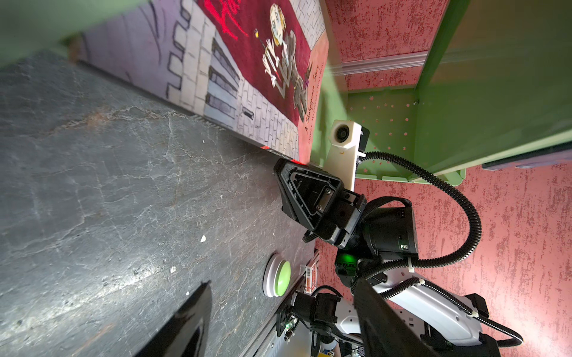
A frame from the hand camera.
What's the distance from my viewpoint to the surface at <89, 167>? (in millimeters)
roughly 157 mm
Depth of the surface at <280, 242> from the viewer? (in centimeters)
roughly 50.7 cm
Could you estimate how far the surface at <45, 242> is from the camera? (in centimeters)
roughly 13.9 cm
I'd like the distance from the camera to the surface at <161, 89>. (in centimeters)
roughly 7.1 cm
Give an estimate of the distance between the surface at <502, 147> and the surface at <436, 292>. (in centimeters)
roughly 33.1 cm
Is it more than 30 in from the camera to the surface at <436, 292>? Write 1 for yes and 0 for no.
0
